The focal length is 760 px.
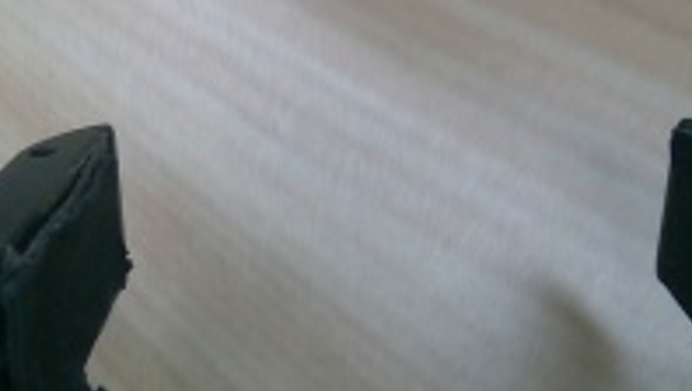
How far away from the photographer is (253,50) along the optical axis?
137 millimetres

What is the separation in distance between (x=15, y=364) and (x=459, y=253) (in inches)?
2.92

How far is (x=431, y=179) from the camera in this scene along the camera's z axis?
129mm

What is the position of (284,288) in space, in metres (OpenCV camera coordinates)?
(-0.010, 0.014, 0.121)

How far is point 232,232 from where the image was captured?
4.89 inches

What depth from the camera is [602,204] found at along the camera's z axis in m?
0.128

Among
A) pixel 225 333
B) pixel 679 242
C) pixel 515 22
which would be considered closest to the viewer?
pixel 679 242

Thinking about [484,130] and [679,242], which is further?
[484,130]

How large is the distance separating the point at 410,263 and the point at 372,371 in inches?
0.70

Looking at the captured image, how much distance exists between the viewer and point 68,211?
0.077 meters

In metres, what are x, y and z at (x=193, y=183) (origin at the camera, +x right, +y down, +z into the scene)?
(-0.025, -0.002, 0.127)

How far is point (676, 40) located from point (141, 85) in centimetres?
9.9

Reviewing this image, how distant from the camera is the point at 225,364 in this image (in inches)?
4.60

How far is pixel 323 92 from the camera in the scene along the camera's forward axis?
5.27 inches

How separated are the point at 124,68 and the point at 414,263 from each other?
62 mm

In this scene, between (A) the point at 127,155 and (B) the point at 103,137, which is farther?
(A) the point at 127,155

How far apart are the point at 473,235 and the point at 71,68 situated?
0.076 m

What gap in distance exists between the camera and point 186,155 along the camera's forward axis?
12.9 centimetres

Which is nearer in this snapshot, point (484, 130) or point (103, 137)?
point (103, 137)

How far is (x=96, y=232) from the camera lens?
8.4 cm

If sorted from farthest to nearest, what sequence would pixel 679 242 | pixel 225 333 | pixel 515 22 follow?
pixel 515 22 > pixel 225 333 > pixel 679 242

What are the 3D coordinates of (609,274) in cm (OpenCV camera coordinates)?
(4.2, 1.2, 12.4)
